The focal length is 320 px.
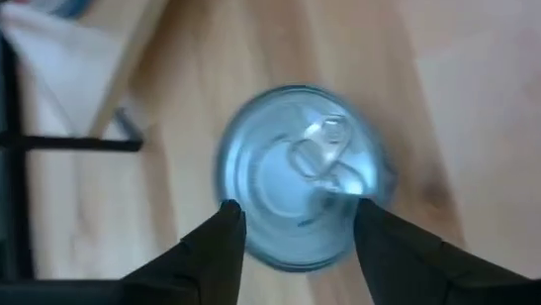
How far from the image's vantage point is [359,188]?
0.12 metres

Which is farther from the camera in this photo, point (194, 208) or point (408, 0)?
point (194, 208)

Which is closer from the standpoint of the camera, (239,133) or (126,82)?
(239,133)

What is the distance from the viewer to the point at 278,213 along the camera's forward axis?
5.03 inches

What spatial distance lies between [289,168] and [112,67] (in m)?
0.15

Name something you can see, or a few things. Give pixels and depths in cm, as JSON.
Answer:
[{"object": "blue-labelled tin", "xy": [302, 178], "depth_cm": 12.5}]

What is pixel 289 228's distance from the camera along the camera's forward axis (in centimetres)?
12.7

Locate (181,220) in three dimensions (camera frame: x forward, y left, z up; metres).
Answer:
(0.226, 0.063, -0.048)

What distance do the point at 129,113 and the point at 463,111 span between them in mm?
238

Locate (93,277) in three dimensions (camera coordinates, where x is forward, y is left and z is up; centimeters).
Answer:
(28.3, 16.0, -11.3)

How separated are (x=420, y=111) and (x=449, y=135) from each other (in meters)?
0.02

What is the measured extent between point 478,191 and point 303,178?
0.245 ft

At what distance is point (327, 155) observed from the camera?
123mm

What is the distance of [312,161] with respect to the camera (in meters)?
0.12

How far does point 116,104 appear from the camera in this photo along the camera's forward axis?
0.703 feet

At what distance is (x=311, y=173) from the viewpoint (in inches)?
4.90

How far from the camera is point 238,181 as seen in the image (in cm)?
13.2

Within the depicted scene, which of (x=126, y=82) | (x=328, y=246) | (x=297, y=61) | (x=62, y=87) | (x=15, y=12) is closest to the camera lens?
(x=328, y=246)
